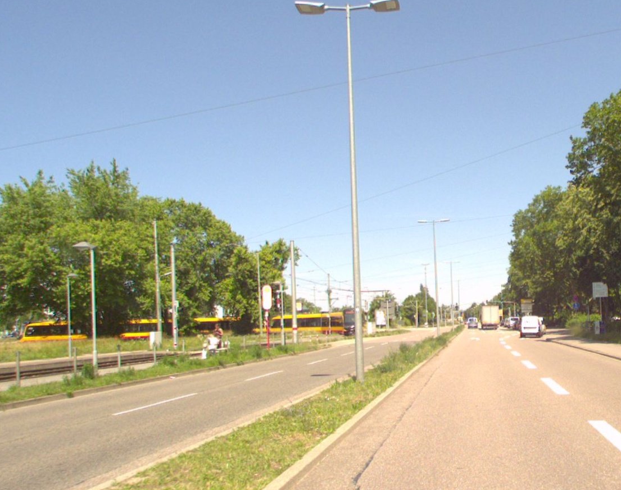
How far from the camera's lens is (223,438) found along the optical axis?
743 cm

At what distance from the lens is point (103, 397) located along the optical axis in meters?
15.5

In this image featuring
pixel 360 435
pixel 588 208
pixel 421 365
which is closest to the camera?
pixel 360 435

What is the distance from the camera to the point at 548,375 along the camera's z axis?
1334 cm

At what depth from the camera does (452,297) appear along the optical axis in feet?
213

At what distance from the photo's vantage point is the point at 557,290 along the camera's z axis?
72352 millimetres

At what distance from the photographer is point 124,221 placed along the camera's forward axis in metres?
71.4

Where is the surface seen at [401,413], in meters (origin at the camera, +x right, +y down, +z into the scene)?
(1.49, 2.72, 8.69)

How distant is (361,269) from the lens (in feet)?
41.0

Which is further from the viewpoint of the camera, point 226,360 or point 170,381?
point 226,360

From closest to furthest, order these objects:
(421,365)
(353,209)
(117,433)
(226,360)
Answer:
1. (117,433)
2. (353,209)
3. (421,365)
4. (226,360)

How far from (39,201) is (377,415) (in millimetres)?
66895

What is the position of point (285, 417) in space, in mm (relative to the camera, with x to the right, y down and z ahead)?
(-327, 2594, 8498)

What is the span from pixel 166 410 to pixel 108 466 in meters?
4.85

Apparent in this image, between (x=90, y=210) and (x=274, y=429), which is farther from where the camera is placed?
(x=90, y=210)

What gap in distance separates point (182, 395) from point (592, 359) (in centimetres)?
1357

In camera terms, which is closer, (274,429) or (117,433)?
(274,429)

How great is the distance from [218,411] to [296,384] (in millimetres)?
4344

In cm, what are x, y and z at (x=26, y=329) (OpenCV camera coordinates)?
(-3853, 1263, 9164)

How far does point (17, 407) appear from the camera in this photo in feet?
46.6

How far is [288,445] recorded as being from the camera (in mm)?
6596

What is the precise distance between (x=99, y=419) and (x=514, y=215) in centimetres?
7227

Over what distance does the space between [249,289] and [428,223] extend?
133 feet
